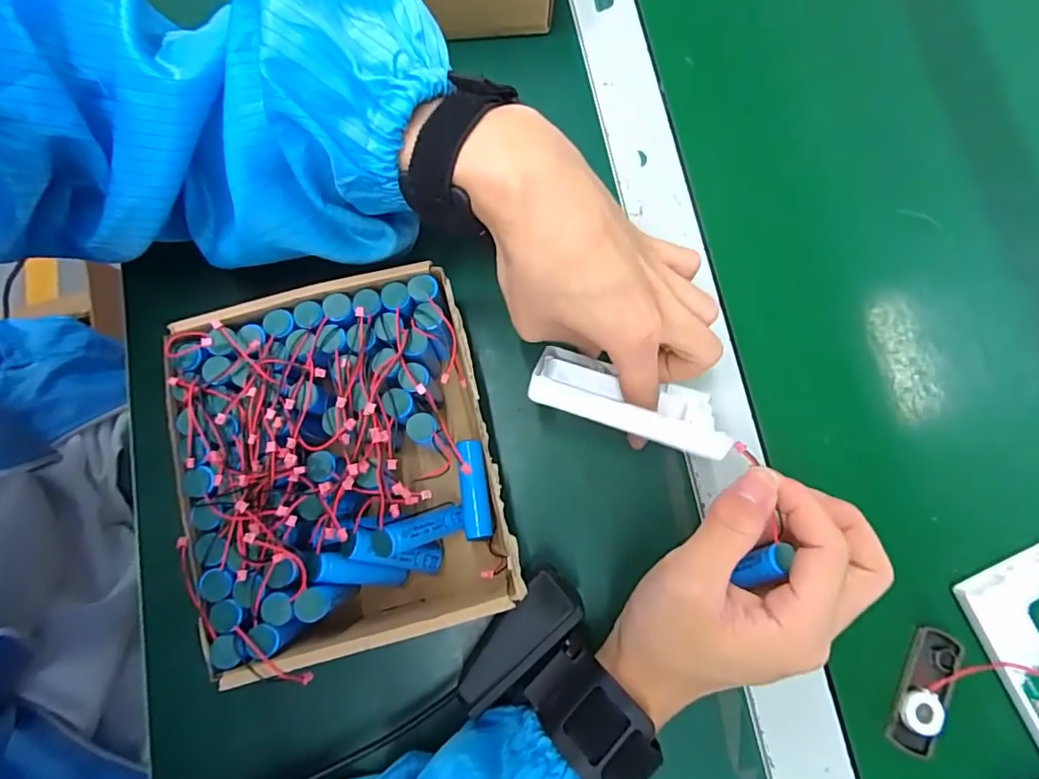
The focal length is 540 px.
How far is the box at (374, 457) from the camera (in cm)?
27.1
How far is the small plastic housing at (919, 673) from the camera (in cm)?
27.8
